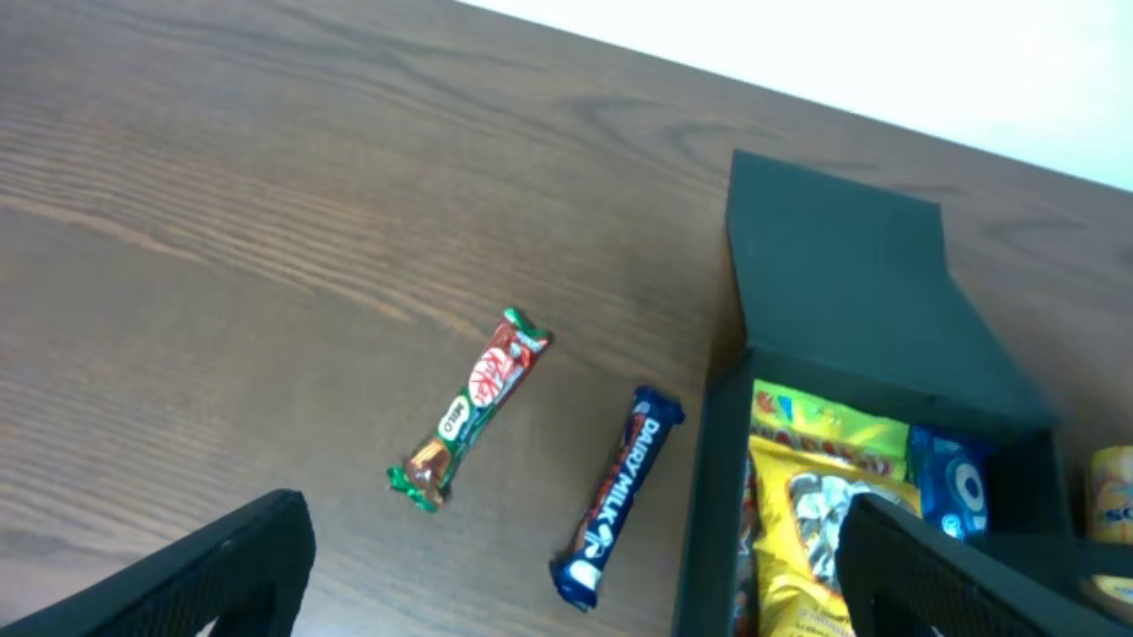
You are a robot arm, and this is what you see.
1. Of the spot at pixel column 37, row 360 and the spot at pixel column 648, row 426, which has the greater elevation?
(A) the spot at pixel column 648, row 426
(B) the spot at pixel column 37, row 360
(A) the spot at pixel column 648, row 426
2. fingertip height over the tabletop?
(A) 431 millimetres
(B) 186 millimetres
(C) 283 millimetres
(C) 283 millimetres
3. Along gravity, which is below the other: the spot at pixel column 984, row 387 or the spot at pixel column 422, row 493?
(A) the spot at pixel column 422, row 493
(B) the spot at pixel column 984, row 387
(A) the spot at pixel column 422, row 493
